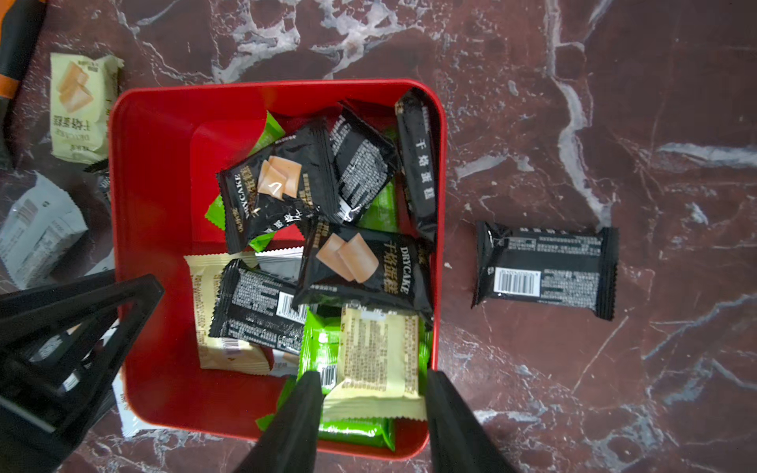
To narrow the gap between the cream packet at (x=379, y=356) and the black packet at (x=544, y=266) by nudging only the black packet at (x=544, y=266), which side of the black packet at (x=544, y=266) do you touch, left or right, in the camera's view? right
From the camera's view, which side of the gripper is the black packet at (x=544, y=266) not on, left or right? left
